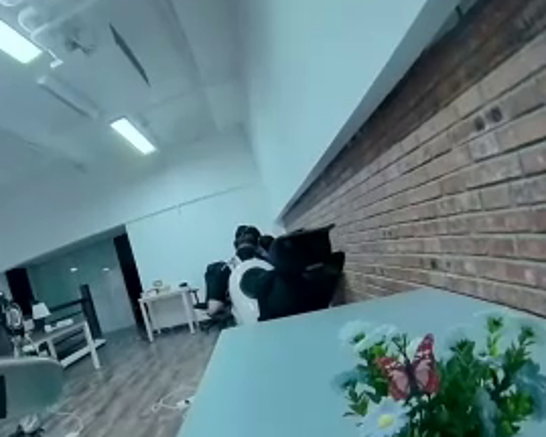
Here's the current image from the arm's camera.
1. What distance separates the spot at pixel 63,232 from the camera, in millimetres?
4643 millimetres
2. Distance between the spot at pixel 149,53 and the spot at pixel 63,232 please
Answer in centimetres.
348.3 centimetres
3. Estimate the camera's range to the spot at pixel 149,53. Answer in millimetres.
2961 millimetres
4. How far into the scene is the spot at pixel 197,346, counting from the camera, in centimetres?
365.4 centimetres
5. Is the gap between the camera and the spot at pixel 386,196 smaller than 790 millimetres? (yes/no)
No
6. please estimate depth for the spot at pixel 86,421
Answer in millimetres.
1827 millimetres
